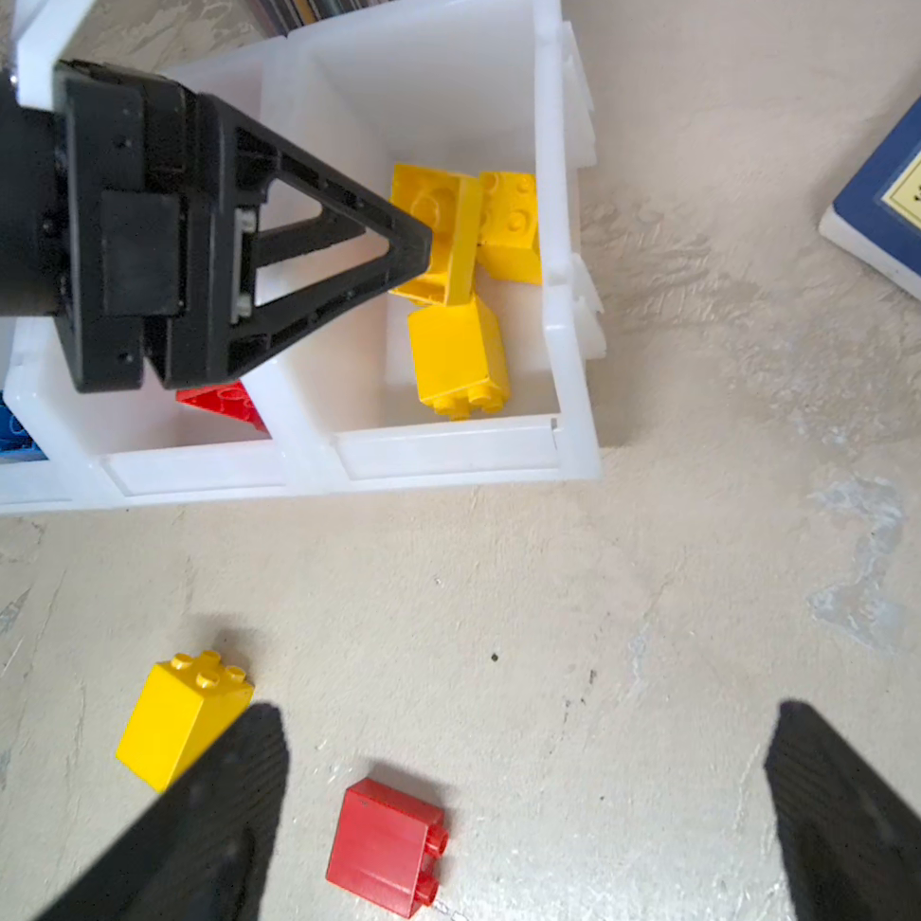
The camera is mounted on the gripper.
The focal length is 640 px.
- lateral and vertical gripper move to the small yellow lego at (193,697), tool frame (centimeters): left by 13.9, then down by 14.5
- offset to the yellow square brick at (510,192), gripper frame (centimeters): left by 0.5, then up by 3.3, then forward by 21.4
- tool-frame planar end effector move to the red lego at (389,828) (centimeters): left by 5.2, then down by 17.0
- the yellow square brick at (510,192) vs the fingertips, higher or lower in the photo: higher
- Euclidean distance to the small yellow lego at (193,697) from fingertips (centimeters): 23.7
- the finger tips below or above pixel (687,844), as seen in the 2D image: above
